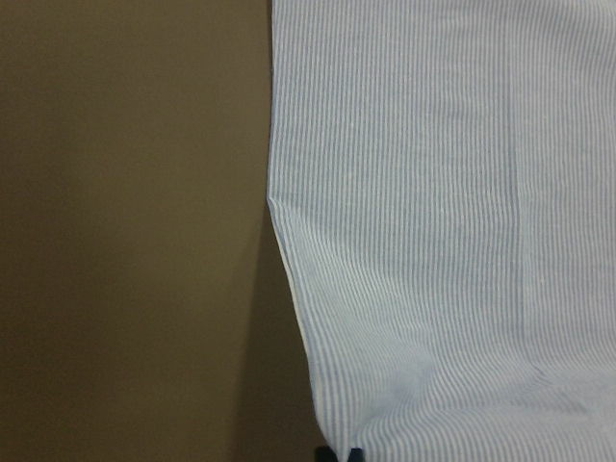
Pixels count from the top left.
How far into the scene is the surface at (11, 126), counting from the camera?

8.8 in

the camera and the surface at (483, 237) more than 20 in apart?

nope

How far from the camera would you say the surface at (160, 90) is?

9.1 in

Estimate the camera's range to the surface at (564, 360).

9.1 in

